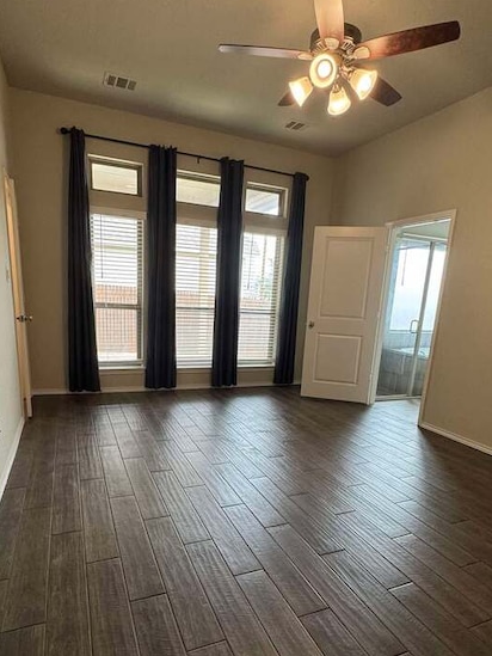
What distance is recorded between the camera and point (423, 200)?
4467 mm

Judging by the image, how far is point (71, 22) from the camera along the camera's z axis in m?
3.30

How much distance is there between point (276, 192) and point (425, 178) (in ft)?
6.44

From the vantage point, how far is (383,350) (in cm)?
569

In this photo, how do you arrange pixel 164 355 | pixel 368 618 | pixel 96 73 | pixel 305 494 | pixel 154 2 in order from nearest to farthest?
pixel 368 618 < pixel 305 494 < pixel 154 2 < pixel 96 73 < pixel 164 355

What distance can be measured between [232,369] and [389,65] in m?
3.41

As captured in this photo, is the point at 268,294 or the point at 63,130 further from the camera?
the point at 268,294

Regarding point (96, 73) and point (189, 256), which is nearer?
point (96, 73)

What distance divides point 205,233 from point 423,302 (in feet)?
9.70

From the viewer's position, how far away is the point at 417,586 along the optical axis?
1.70 meters

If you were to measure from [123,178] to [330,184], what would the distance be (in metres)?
2.71

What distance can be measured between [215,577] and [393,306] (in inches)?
183

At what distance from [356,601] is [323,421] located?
264 cm

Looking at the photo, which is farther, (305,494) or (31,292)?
(31,292)

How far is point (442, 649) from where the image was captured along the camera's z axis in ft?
4.46

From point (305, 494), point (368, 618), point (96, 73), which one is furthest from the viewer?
point (96, 73)

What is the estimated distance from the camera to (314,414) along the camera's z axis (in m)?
4.46

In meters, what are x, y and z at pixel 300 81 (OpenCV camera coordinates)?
(0.34, -1.50, 2.88)

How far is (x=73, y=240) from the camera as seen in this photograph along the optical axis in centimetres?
457

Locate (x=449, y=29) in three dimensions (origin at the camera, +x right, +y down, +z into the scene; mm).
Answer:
(993, -1416, 2282)

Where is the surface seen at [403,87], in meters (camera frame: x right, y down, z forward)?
(1.34, -1.99, 3.90)

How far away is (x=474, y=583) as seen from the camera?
1.73 meters

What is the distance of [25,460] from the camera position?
9.15 ft
